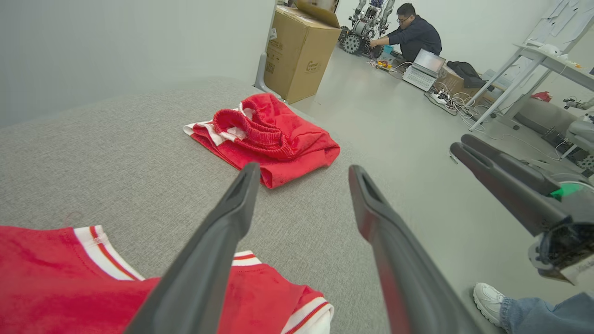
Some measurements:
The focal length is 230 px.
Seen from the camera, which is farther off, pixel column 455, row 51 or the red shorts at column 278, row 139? Probably pixel column 455, row 51.
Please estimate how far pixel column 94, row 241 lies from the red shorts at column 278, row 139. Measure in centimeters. They're about 18.4 centimeters apart.
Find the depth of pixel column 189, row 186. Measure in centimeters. 21.8 centimeters from the camera.
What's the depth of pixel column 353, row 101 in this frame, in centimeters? Looks like 162.3 centimeters.
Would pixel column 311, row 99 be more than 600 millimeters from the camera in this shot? Yes.
